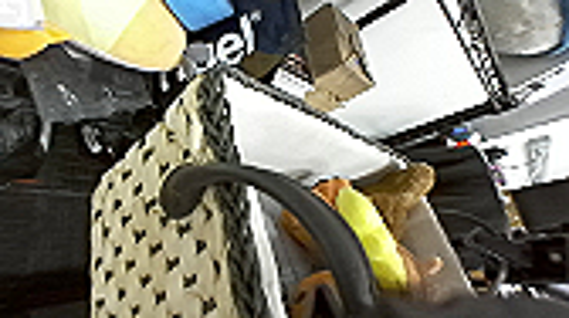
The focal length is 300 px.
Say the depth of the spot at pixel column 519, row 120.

1649 millimeters

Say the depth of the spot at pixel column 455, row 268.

387 millimeters

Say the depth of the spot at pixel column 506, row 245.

396 millimeters

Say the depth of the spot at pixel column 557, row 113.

1530 millimeters

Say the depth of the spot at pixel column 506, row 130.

1713 millimeters

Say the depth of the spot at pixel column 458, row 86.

1516 millimeters

